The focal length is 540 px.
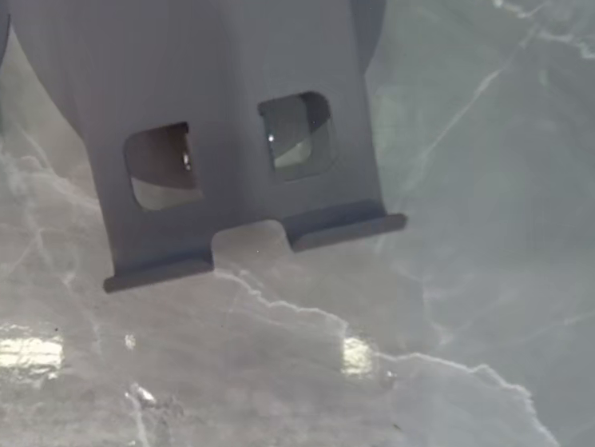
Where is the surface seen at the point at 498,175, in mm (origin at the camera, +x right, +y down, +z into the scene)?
(48, -11, 144)

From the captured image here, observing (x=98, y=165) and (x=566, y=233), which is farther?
(x=566, y=233)

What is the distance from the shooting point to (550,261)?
0.492ft

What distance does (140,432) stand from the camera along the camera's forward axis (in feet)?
0.46

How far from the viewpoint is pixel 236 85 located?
0.369ft

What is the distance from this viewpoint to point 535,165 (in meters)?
0.14

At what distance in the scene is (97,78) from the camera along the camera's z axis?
0.349 ft

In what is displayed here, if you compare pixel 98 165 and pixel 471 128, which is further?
pixel 471 128

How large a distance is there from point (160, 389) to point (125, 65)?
78 millimetres

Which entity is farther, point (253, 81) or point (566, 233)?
point (566, 233)

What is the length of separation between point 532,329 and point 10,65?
0.475ft

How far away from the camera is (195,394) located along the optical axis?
0.458ft

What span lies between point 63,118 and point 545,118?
11.8 cm

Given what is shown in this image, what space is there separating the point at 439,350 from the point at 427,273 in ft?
0.06

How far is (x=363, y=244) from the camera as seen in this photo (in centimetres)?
14.1

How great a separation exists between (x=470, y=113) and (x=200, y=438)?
0.338ft

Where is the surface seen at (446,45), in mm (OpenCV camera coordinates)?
(34, -40, 136)

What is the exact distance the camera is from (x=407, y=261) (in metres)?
0.14

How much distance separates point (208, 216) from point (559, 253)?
0.298ft

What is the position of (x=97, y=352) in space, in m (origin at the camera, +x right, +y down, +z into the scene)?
(-0.052, 0.031, 0.133)

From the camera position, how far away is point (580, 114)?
14.5cm
